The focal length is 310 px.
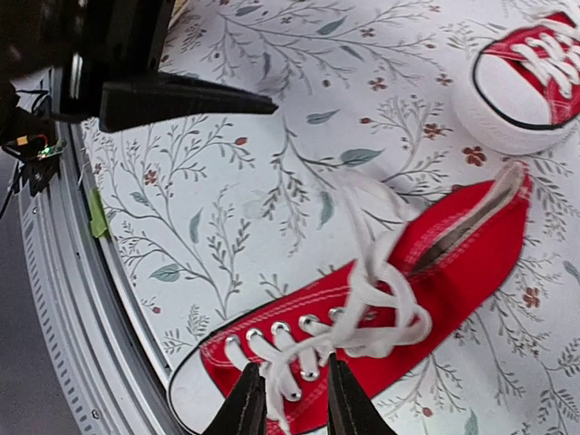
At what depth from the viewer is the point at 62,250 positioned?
28.5cm

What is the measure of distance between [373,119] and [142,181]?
0.695ft

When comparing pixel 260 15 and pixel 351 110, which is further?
pixel 260 15

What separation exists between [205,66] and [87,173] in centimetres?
18.8

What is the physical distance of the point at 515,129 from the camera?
0.471 feet

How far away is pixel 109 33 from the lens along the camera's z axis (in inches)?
4.01

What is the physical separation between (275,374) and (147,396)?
0.15 m

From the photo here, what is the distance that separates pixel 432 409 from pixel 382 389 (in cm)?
5.1

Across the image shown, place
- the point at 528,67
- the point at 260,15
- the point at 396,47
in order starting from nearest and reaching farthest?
1. the point at 528,67
2. the point at 396,47
3. the point at 260,15

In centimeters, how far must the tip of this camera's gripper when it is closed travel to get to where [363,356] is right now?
5.7

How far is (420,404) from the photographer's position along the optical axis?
0.16 metres

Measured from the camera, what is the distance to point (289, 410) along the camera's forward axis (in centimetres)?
15.0

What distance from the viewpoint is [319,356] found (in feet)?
0.49

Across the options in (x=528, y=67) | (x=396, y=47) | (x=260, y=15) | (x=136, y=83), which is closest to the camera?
(x=136, y=83)

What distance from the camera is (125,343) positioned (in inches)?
9.43

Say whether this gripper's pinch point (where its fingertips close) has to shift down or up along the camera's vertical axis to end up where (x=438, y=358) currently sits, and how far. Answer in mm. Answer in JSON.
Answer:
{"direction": "down", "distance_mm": 37}

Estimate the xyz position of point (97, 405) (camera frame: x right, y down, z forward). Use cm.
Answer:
(-19.1, 18.8, 22.3)

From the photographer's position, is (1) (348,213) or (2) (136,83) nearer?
(2) (136,83)

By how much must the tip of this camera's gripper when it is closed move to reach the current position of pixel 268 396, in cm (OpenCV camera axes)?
(-1.3, 4.4, 5.2)

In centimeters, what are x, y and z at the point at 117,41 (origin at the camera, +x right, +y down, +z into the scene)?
(-7.9, -7.9, 10.9)

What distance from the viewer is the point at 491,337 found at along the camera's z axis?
0.16m

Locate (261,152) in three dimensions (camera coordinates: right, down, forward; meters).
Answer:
(-0.023, -0.049, 0.237)

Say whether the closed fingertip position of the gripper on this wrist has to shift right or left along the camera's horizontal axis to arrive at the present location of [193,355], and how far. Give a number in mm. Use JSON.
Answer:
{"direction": "left", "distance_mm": 61}

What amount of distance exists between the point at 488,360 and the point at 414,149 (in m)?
0.15

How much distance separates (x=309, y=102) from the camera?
0.24 metres

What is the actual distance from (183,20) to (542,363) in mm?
497

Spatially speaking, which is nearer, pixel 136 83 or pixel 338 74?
pixel 136 83
